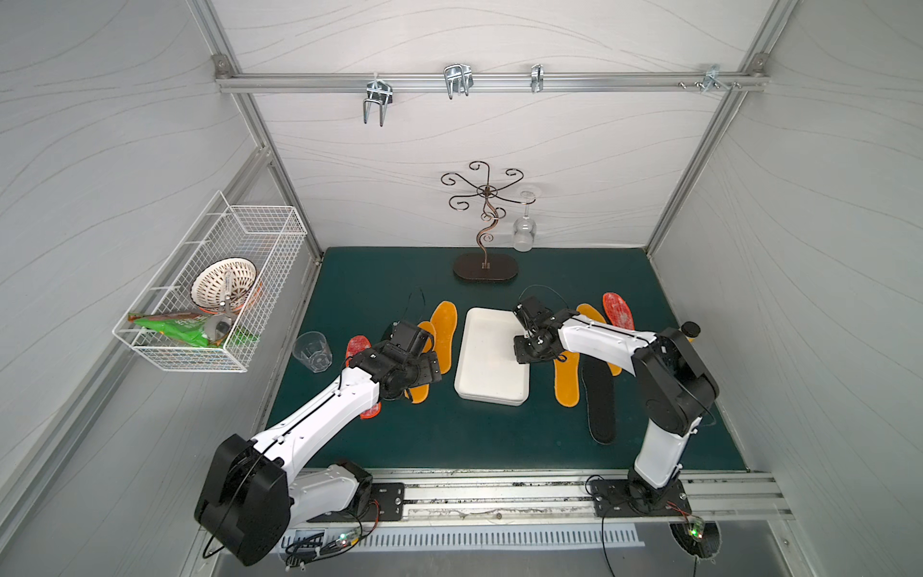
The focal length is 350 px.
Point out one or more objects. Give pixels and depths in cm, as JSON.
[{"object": "white plastic strainer", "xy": [206, 291], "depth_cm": 66.6}, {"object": "green plastic item", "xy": [186, 327], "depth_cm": 56.6}, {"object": "white wire basket", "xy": [211, 304], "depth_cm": 65.6}, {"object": "hanging wine glass", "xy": [525, 228], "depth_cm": 99.0}, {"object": "clear plastic cup", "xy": [300, 344], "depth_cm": 94.5}, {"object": "brown metal glass rack", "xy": [468, 267], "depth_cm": 118.3}]
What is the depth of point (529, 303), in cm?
77.5
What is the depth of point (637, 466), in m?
0.659
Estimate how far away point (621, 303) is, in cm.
109.3
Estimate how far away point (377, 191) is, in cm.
107.7
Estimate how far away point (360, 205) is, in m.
1.116
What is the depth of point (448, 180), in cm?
94.9
